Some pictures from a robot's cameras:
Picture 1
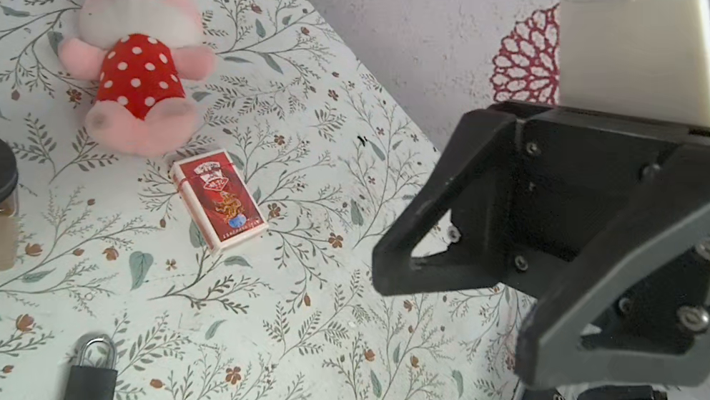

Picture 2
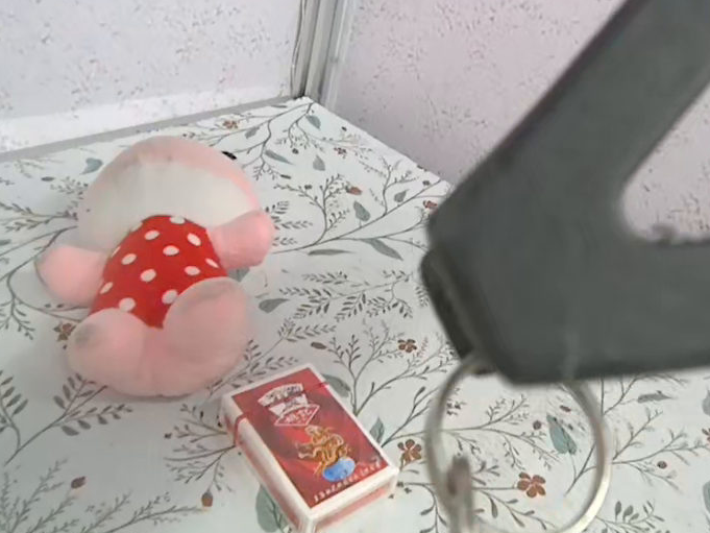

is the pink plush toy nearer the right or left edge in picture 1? left
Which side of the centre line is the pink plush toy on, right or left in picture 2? left
